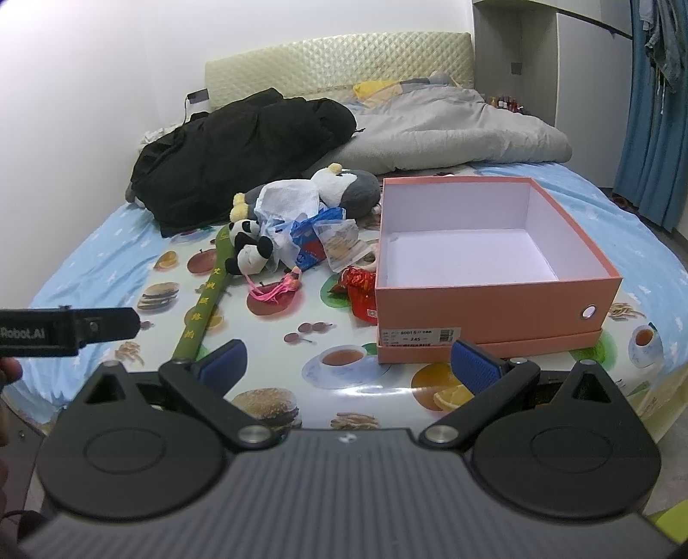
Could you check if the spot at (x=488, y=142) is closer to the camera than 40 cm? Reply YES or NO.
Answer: NO
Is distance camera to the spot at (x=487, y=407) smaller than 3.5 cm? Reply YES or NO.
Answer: NO
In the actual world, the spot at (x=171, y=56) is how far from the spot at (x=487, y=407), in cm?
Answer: 262.3
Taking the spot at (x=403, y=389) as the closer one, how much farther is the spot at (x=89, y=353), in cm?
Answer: 6.3
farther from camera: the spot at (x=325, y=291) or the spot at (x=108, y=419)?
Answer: spot at (x=325, y=291)
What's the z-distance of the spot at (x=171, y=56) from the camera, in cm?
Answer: 169.6
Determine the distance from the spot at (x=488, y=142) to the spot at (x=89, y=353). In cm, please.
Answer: 113.5
